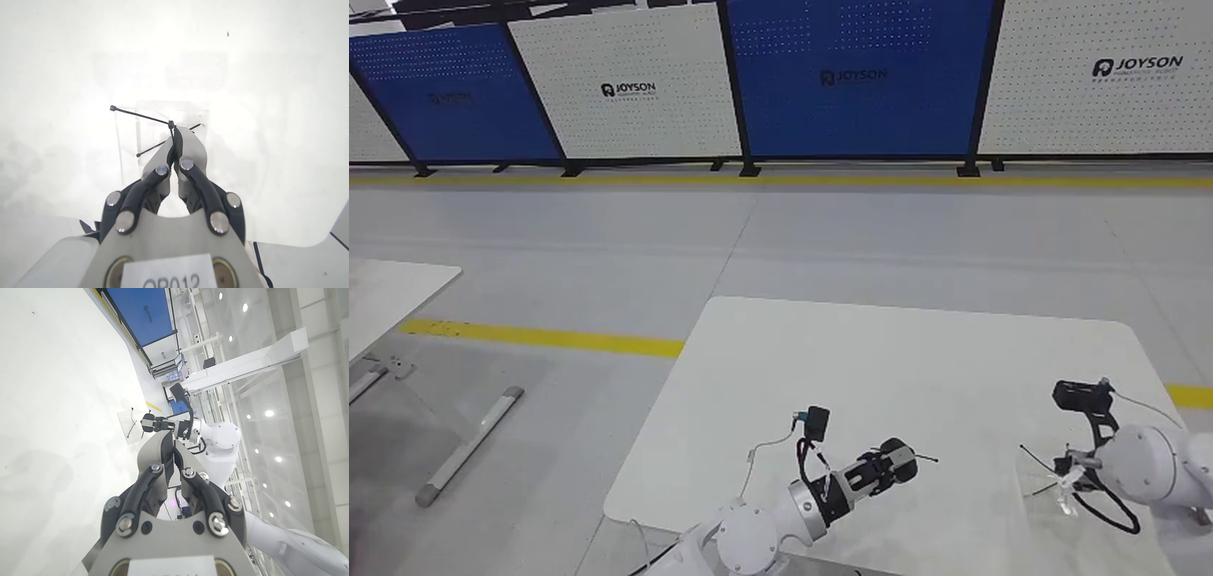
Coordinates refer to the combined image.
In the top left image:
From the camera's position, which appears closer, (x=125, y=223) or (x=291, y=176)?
(x=125, y=223)

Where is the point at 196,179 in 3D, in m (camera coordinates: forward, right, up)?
(0.072, 0.012, -0.024)

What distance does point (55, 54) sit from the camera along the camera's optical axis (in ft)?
0.50

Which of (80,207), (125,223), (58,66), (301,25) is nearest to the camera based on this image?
(125,223)

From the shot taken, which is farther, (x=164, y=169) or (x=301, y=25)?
(x=301, y=25)

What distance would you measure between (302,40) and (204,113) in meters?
0.12

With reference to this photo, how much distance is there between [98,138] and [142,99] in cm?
8.9

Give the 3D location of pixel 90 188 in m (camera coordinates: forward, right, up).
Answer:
(0.205, -0.144, -0.086)

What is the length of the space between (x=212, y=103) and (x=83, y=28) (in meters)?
0.17

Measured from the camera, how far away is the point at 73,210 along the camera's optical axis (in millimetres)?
224

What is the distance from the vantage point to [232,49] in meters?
0.13

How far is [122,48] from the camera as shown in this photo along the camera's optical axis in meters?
0.14

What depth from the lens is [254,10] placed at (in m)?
0.12

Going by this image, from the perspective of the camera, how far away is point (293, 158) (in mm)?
155

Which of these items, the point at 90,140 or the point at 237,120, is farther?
the point at 90,140

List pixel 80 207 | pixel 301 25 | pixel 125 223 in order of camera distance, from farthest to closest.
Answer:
pixel 80 207
pixel 301 25
pixel 125 223

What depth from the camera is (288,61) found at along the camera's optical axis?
128 mm

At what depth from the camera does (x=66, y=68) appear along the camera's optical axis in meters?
0.15

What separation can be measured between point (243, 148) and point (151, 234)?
0.471 ft

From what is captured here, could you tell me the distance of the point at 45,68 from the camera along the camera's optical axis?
6.20 inches

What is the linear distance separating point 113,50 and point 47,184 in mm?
252

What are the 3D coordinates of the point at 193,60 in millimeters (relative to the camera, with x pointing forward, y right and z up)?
(138, 20, 88)
